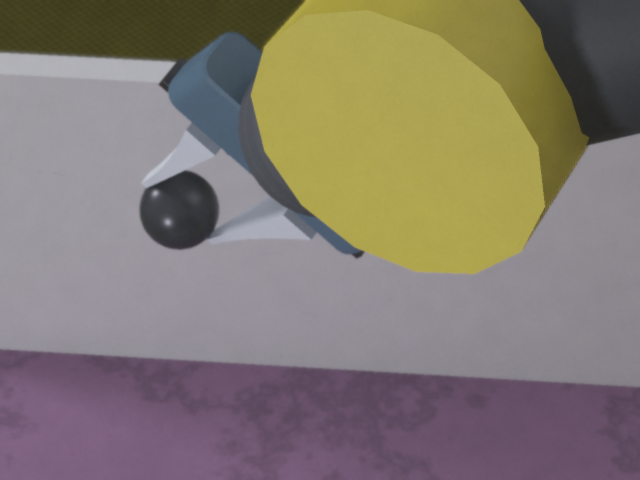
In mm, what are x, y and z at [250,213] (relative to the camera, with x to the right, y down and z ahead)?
(-33, -13, 773)

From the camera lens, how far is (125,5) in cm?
269.2

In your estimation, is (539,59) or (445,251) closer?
(539,59)

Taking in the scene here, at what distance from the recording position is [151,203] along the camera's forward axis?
79.7 cm

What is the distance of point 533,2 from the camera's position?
1.661 feet

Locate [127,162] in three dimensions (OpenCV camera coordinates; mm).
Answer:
(-122, -49, 1037)

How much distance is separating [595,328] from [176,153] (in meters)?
0.47

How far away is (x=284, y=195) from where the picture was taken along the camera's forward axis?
649 mm

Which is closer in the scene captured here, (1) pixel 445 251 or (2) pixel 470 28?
(2) pixel 470 28

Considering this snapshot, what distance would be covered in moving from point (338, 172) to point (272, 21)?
214.7 centimetres

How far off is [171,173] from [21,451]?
41.5 cm

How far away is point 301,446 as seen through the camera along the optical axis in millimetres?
1120

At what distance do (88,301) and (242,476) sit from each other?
6.39 inches

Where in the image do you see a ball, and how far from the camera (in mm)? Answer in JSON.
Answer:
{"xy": [179, 211], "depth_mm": 792}

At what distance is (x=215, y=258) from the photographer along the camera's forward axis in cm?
109.5

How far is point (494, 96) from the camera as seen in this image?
0.49 m

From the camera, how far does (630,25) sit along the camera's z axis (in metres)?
0.49
